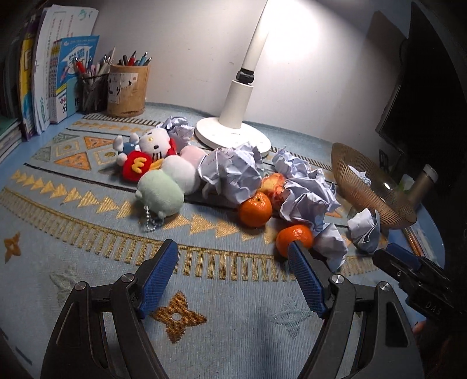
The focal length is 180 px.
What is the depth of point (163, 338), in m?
0.092
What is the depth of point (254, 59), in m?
0.271
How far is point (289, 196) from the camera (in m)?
0.179
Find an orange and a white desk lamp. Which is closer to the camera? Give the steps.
Orange: at (255, 211), depth ≈ 18.3 cm
White desk lamp: at (226, 131), depth ≈ 34.2 cm
Compare the depths: 18.3 < 34.2
Closer: orange
